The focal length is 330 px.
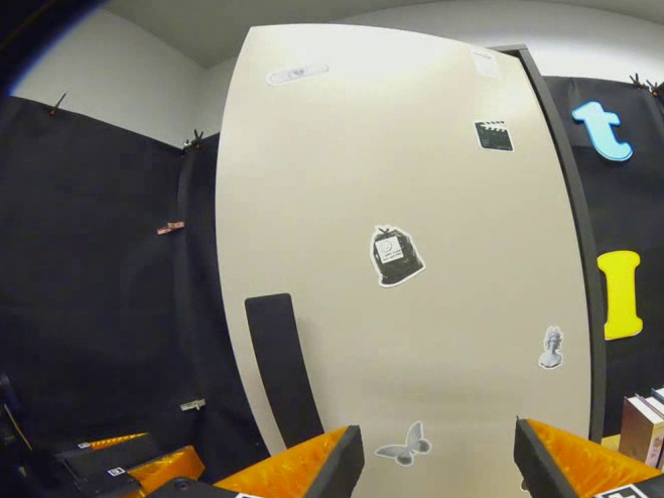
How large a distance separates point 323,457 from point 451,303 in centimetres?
20.0

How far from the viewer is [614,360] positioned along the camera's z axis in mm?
602

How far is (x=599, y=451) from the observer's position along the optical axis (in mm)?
64

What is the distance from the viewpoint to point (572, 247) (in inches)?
10.42

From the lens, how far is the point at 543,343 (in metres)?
0.25

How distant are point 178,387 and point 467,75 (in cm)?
113.3

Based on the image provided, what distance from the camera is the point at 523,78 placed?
11.87 inches

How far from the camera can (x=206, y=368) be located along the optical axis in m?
0.89

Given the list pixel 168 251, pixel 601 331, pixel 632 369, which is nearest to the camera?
pixel 601 331

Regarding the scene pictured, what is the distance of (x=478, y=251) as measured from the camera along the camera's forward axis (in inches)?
10.67

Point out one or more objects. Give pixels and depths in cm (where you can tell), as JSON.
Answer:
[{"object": "cabinet door", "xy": [407, 315]}, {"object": "books", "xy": [661, 426], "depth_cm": 22.6}]

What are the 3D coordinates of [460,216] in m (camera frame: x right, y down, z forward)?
(0.116, -0.036, 0.276)

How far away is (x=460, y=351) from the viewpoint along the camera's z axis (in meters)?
0.26

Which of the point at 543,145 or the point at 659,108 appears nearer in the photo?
the point at 543,145

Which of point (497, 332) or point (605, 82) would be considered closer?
point (497, 332)

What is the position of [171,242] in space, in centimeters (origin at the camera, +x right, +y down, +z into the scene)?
(-55.0, -3.9, 99.9)

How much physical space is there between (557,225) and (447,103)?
0.615 ft

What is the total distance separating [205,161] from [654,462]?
4.979ft
